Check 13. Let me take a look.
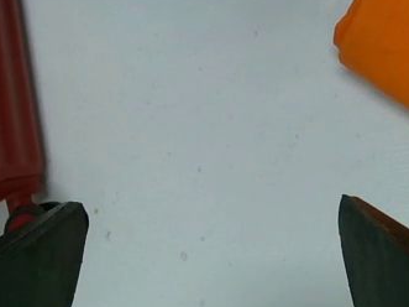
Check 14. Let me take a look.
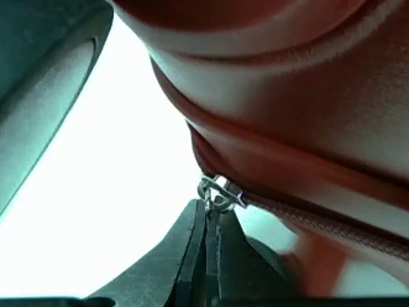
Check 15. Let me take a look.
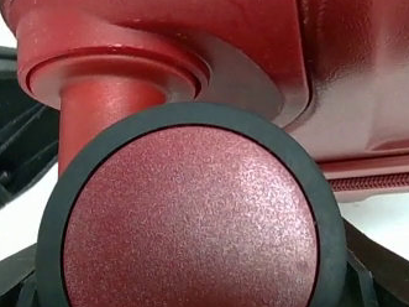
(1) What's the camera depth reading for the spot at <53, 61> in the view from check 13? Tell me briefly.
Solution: Depth: 51.7 centimetres.
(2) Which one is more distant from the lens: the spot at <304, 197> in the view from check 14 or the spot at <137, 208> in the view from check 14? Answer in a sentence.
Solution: The spot at <137, 208> in the view from check 14 is further away.
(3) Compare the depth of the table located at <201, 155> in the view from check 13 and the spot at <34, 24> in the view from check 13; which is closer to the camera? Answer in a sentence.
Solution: The table located at <201, 155> in the view from check 13 is nearer the lens.
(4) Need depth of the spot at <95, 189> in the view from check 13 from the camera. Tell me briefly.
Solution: Roughly 50.3 centimetres from the viewpoint.
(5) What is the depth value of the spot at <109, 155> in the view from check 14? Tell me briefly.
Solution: 30.7 centimetres, roughly.
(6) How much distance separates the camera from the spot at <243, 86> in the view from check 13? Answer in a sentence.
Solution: That's 41.9 centimetres.
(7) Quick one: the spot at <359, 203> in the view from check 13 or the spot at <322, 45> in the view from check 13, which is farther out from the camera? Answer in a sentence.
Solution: The spot at <322, 45> in the view from check 13 lies farther out.
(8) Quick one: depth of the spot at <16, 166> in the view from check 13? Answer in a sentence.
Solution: The spot at <16, 166> in the view from check 13 sits about 48.1 centimetres away.
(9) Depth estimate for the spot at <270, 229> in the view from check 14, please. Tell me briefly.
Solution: About 20.9 centimetres.
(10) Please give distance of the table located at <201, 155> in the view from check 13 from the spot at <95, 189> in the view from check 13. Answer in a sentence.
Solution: I get 12.9 centimetres.
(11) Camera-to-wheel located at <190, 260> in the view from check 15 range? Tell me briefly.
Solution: Looks like 8.6 centimetres.
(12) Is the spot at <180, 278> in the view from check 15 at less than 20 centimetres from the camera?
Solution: yes
